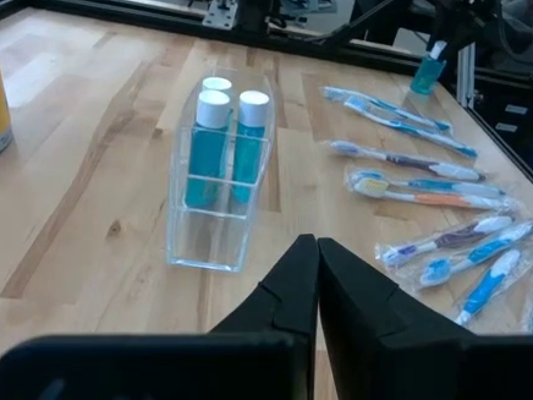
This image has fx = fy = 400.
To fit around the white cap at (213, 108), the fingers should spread 2.3 centimeters.
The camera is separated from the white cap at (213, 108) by 28.3 centimeters.
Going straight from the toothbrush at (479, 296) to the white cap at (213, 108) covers 25.0 centimeters.
